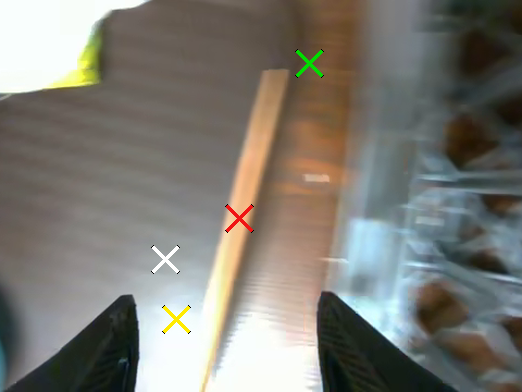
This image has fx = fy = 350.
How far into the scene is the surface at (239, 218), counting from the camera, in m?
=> 0.253 m
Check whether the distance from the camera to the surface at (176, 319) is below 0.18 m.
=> nope
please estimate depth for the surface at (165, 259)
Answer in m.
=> 0.257 m
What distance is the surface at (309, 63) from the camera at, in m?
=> 0.248 m
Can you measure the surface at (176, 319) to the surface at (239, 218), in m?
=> 0.089 m
